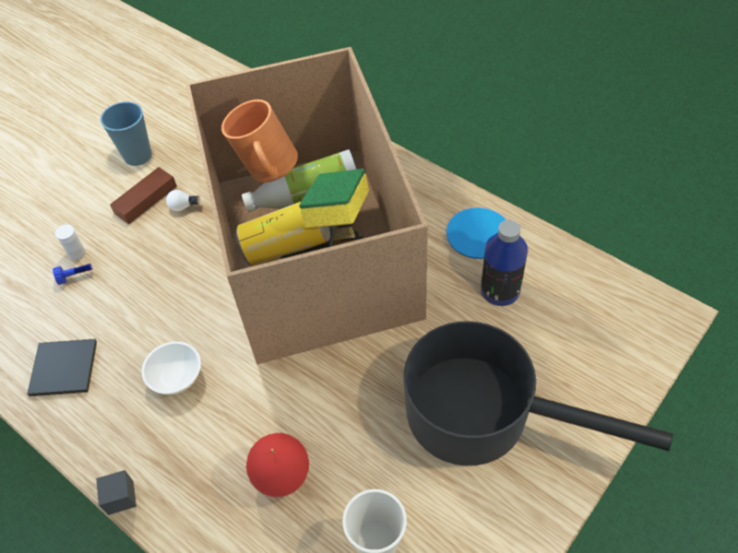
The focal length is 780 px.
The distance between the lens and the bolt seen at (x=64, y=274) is 122.6 cm.
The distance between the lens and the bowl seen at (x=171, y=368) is 113.3 cm.
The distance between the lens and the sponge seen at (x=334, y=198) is 101.0 cm.
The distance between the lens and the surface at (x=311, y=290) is 102.7 cm.
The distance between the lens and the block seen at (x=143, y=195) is 130.8 cm.
